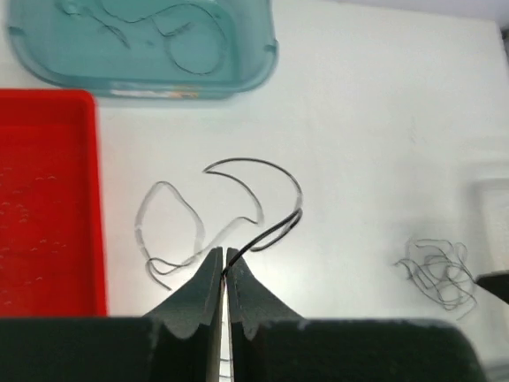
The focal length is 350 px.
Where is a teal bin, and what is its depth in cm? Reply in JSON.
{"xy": [209, 48], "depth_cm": 58.5}
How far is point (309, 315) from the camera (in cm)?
54.4
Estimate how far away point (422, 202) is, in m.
0.64
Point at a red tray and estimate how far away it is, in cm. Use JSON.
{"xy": [23, 232], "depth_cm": 46.6}
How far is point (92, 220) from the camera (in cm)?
42.3
